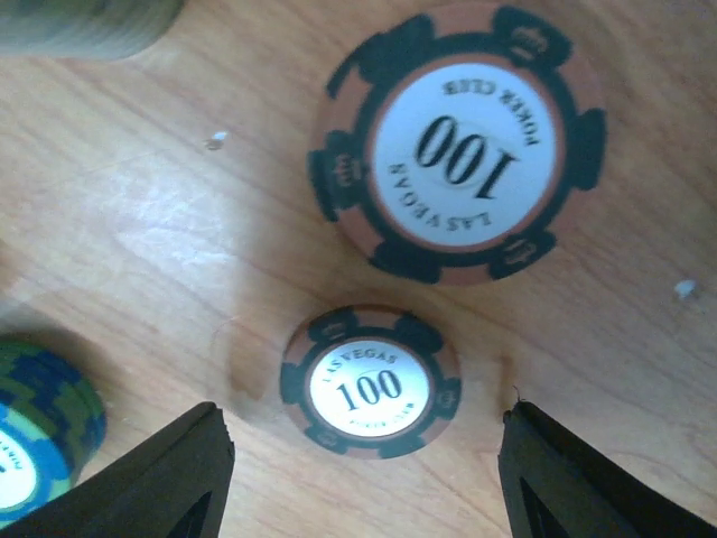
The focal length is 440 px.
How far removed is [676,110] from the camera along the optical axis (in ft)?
0.24

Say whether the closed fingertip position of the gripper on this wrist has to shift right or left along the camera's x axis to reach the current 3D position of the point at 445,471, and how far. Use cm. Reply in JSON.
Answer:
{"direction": "right", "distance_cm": 2.0}

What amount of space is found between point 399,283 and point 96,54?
64 mm

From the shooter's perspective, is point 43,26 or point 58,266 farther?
point 58,266

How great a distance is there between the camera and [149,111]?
0.257 feet

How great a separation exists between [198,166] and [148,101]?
0.54 inches

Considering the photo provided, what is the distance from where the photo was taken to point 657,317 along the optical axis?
3.49 inches

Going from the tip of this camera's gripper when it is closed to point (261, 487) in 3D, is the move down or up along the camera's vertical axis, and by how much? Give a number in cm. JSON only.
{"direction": "down", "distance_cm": 2.3}

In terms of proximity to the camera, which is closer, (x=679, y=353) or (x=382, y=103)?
(x=382, y=103)

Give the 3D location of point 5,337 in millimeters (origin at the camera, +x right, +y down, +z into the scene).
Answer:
(-80, 16, 98)

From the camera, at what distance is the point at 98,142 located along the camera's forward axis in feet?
0.27

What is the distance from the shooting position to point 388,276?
8.8 centimetres

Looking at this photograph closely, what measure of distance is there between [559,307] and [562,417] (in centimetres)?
2.9

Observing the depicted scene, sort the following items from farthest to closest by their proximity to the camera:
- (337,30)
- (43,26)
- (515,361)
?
(515,361)
(337,30)
(43,26)

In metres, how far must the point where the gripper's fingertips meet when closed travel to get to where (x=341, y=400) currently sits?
0.007

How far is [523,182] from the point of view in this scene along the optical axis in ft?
0.21

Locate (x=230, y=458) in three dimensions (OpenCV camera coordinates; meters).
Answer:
(-0.028, 0.041, 0.094)

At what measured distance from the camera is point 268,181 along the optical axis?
0.269 feet

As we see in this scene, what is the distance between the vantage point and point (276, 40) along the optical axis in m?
0.07

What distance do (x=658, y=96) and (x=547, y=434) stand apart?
60mm

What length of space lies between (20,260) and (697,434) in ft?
0.50

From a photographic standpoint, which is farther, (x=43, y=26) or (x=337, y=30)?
(x=337, y=30)

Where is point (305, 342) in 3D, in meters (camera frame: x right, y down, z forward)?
(-0.011, 0.016, 0.092)

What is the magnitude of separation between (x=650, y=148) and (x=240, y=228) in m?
0.08

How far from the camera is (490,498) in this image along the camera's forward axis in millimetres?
110

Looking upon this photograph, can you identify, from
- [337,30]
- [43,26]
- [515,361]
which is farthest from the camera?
[515,361]

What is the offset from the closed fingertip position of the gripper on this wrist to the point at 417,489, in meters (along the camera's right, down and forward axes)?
(0.014, 0.022, 0.015)
